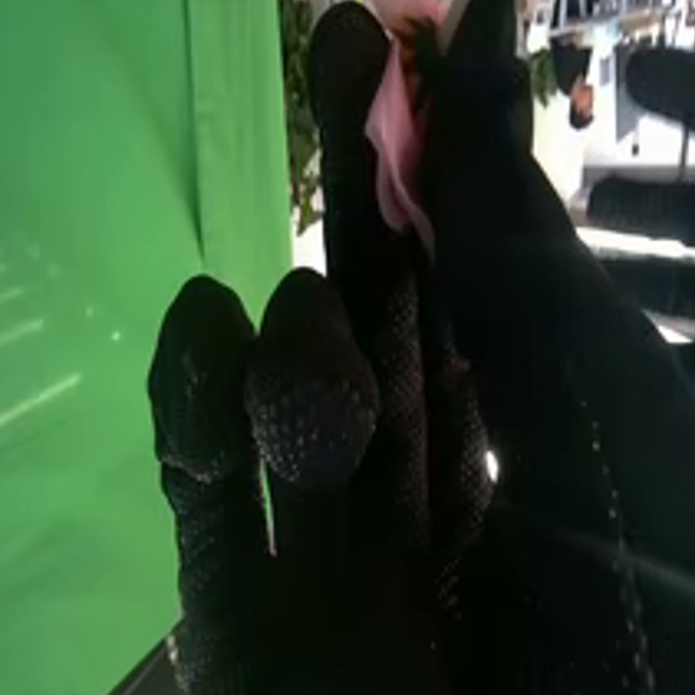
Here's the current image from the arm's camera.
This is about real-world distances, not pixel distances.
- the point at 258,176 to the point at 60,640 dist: 93.3 centimeters
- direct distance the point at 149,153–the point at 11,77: 27.8 centimeters
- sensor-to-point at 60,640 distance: 102.8 centimeters
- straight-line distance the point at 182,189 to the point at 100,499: 53.9 centimeters
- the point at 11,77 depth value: 81.7 centimeters
